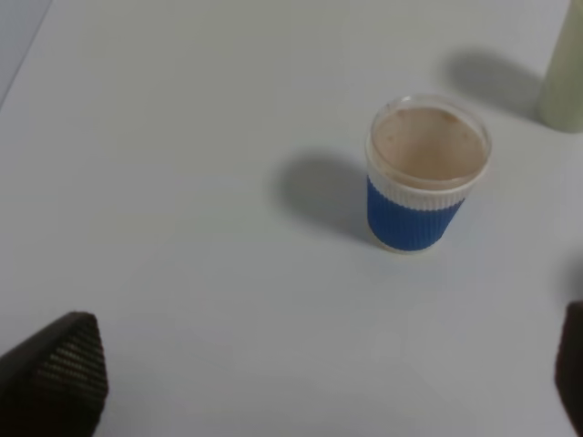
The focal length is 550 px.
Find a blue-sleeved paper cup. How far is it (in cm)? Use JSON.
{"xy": [428, 145], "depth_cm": 36.2}
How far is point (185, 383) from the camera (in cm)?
34.0
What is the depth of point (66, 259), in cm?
40.1
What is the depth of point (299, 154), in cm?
46.1
